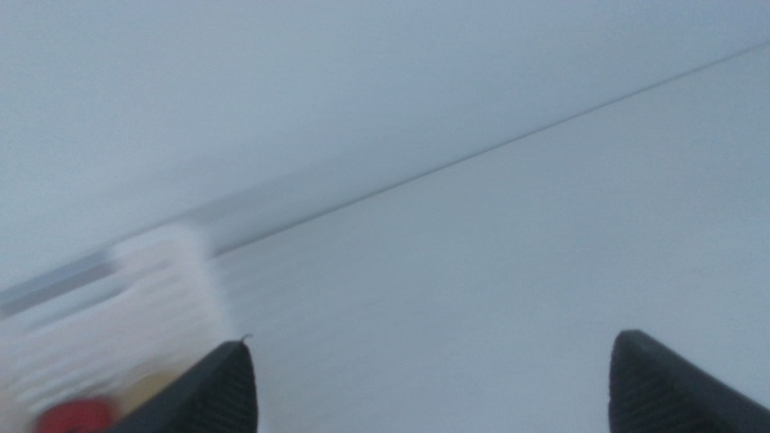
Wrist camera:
From the wrist camera view, is the dustbin at x=169, y=278 on the gripper's left side? True or false?
True.

what's the side-to-side gap from the fingers to the can at x=71, y=424
Roughly is fine. Don't use digits.
Left two hundred fifty-four millimetres.

